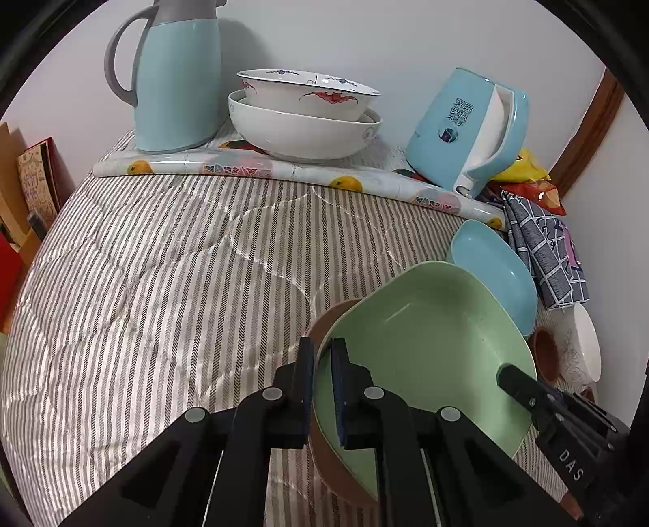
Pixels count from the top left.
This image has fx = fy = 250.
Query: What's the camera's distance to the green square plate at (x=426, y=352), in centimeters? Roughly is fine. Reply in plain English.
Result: Measured from the camera, the green square plate at (x=426, y=352) is 15 centimeters away.
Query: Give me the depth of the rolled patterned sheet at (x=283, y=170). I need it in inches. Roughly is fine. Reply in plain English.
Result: The distance from the camera to the rolled patterned sheet at (x=283, y=170) is 10 inches.
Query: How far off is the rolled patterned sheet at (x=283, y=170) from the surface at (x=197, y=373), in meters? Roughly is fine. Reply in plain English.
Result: distance from the surface at (x=197, y=373) to the rolled patterned sheet at (x=283, y=170) is roughly 0.21 meters
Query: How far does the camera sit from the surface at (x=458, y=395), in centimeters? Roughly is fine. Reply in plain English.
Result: The z-distance from the camera to the surface at (x=458, y=395) is 14 centimeters.
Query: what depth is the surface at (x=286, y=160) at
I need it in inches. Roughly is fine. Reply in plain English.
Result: The depth of the surface at (x=286, y=160) is 10 inches.
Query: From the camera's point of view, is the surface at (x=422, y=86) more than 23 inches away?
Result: no
